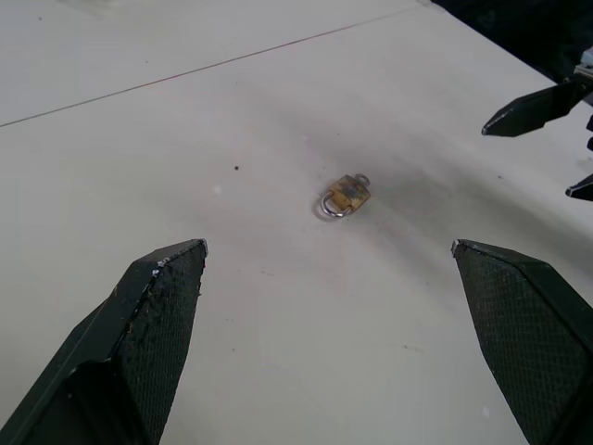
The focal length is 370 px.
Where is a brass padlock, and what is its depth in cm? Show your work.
Location: (346, 194)
Opposite edges: (336, 181), (356, 210)
Size in the image = sqrt((356 - 336)^2 + (210 - 181)^2) = 35 px
Physical size: about 2.4 cm
Depth = focal length * physical size / size in the image = 370 * 2.4 / 35 = 25.4 cm
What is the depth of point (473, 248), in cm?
8.9
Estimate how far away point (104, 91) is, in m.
0.222
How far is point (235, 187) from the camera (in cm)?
21.2
